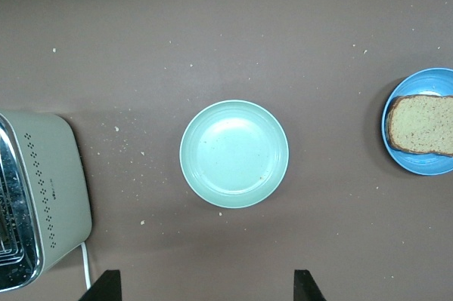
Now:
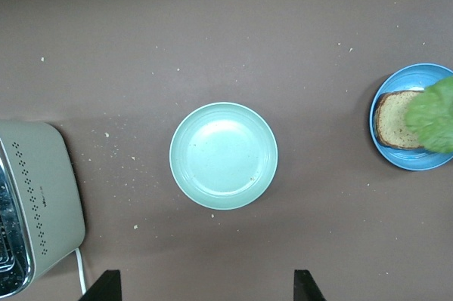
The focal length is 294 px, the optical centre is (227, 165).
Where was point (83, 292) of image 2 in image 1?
[86, 288]
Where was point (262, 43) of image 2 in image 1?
[277, 41]
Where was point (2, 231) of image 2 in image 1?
[12, 222]
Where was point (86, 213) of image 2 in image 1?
[93, 207]
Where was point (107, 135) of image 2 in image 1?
[117, 129]
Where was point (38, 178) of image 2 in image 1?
[49, 170]
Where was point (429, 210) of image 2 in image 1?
[436, 215]
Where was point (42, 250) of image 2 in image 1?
[51, 243]
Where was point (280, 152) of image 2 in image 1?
[291, 152]
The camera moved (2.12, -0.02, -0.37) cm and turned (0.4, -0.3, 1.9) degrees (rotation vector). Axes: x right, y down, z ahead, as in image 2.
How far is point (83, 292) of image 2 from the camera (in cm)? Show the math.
Match in image 1: (86, 288)
Lens distortion: small
Corrected for the turn = (86, 288) rotated by (-0.4, 0.3, -1.9) degrees = (92, 295)
Shift in x = 92 - 83 = 9 px, too small to triangulate
Depth ≈ 57.4 cm
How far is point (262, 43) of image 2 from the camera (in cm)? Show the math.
Match in image 1: (277, 41)
Lens distortion: small
Corrected for the turn = (277, 41) rotated by (-0.4, 0.3, -1.9) degrees = (274, 42)
Shift in x = 274 - 262 = 12 px
Pixels from centre = 274 - 227 = 47 px
Depth = (focal length * move right - pixels from centre * move ahead) / shift = (294 * 2.12 - 47 * (-0.37)) / 12 = (623.28 - (-17.39)) / 12 = 640.67 / 12 = 53.4 cm
